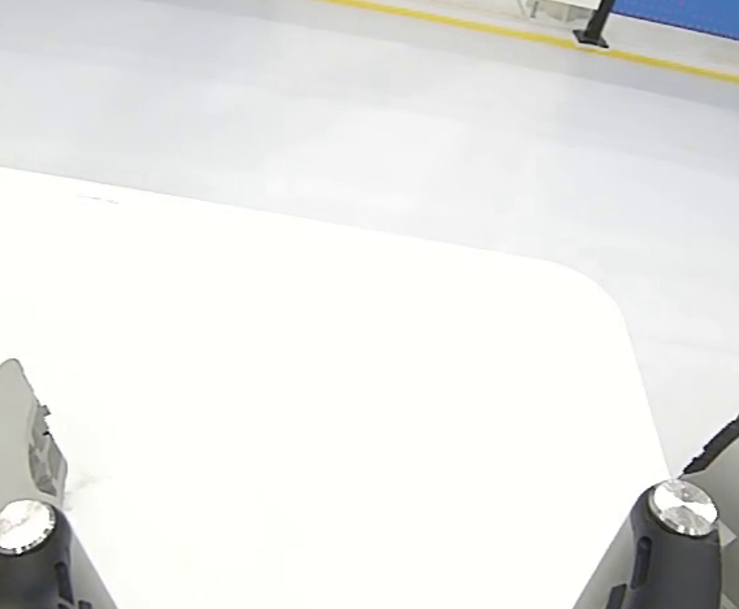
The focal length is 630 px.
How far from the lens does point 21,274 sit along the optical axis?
1.210 ft

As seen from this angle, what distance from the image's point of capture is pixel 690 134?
7.038 feet

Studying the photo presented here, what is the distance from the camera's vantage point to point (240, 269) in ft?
1.30

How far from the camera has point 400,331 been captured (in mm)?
378

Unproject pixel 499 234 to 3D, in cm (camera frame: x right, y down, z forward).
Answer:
(29.9, -16.2, 156.5)

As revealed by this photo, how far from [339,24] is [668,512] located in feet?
8.00

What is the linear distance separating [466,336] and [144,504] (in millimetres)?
200

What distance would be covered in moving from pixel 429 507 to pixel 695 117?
2388 mm

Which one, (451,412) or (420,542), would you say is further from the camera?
(451,412)

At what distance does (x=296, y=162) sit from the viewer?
1641mm

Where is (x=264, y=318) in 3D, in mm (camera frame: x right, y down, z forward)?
(-67, 11, 371)

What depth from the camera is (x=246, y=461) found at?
0.30 m

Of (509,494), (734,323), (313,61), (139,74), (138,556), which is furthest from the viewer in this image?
(313,61)

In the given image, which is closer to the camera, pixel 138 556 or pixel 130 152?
pixel 138 556

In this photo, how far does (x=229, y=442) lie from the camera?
308mm

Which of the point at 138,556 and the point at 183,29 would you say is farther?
the point at 183,29

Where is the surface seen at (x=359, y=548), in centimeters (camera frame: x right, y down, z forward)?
(-0.8, 11.1, 27.8)

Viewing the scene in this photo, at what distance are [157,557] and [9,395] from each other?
0.597 feet

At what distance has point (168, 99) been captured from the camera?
1.76 m

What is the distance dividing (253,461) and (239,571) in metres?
0.05

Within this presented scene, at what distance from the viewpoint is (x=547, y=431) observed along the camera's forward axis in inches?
13.31

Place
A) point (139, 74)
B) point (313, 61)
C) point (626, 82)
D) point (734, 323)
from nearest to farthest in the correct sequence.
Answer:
point (734, 323), point (139, 74), point (313, 61), point (626, 82)

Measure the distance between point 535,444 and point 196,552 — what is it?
176 millimetres
